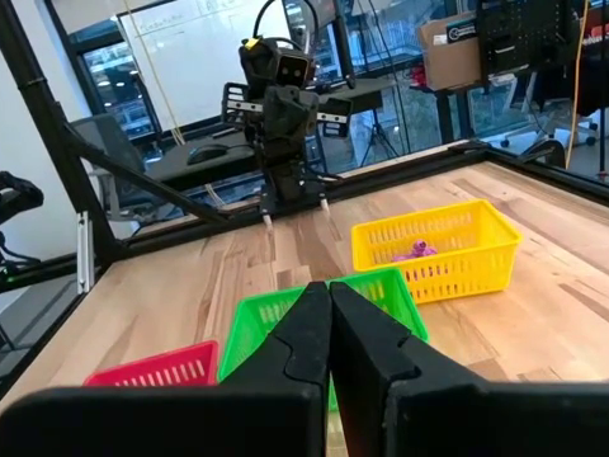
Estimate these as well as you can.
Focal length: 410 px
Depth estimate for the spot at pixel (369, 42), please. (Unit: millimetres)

Around 3432 millimetres

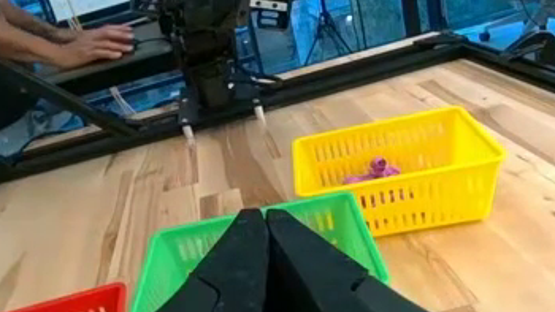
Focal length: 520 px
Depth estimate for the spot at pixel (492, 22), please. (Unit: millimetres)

Around 3497 millimetres

